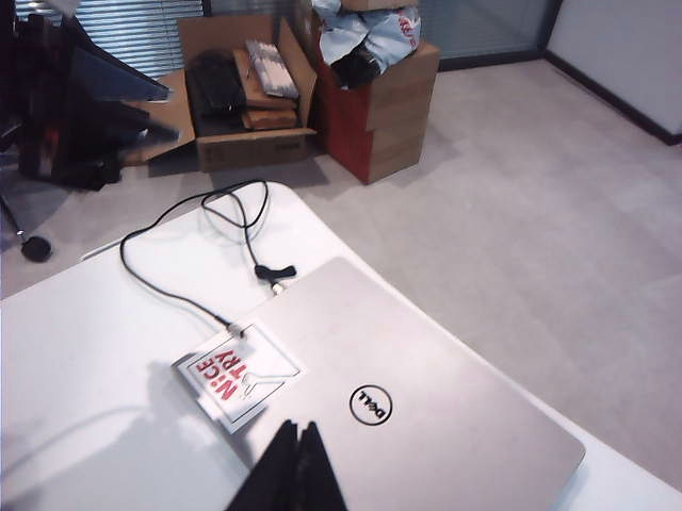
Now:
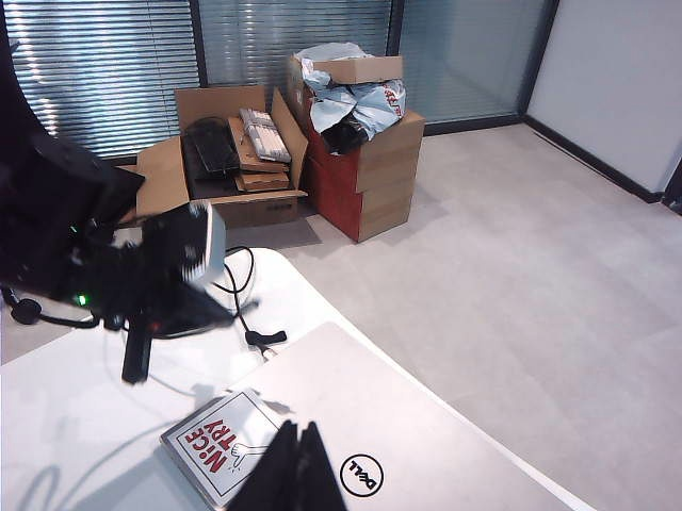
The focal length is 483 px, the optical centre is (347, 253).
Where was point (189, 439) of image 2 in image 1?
[199, 368]
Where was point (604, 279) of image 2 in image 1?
[618, 223]
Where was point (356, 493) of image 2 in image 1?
[365, 422]
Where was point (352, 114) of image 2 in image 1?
[363, 44]
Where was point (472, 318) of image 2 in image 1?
[481, 261]
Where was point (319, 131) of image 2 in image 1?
[328, 63]
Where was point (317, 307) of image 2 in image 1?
[326, 242]
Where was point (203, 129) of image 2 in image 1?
[207, 62]
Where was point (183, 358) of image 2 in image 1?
[192, 290]
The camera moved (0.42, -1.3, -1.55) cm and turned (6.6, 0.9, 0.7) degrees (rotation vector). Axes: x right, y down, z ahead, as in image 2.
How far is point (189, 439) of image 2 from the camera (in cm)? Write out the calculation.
Match in image 1: (199, 368)
Lens distortion: small
Without the rotation = (199, 368) rotated by (-6.6, -0.9, -0.7) degrees = (187, 431)
Disparity in y = 431 − 439 = -8 px, too small to triangulate
Depth by eye ≈ 46.4 cm
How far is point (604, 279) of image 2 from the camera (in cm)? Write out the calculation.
Match in image 1: (618, 223)
Lens distortion: small
Without the rotation = (618, 223) rotated by (-6.6, -0.9, -0.7) degrees = (608, 275)
Disparity in x = 608 − 604 = 4 px, too small to triangulate
Depth by eye ≈ 178.6 cm
